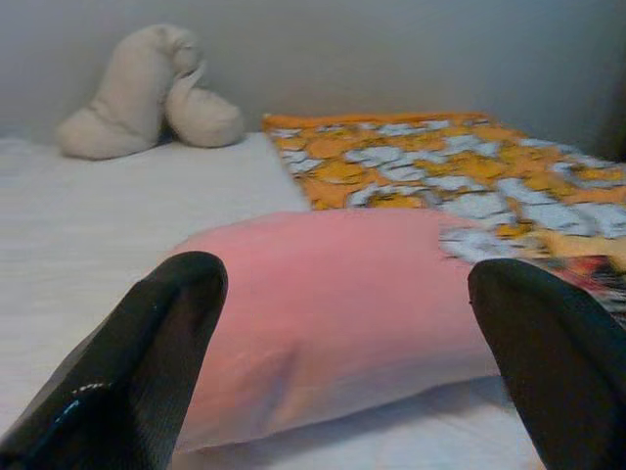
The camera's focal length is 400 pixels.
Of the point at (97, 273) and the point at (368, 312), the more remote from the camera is the point at (97, 273).
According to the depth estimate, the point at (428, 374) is thirteen inches from the camera.
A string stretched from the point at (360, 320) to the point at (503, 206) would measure twenty-two inches.
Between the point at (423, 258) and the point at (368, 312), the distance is three inches.
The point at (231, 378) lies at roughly eleven inches from the camera.
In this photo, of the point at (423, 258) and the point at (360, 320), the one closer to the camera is the point at (360, 320).
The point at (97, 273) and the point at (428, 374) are nineteen inches apart.
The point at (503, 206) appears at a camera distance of twenty-nine inches.
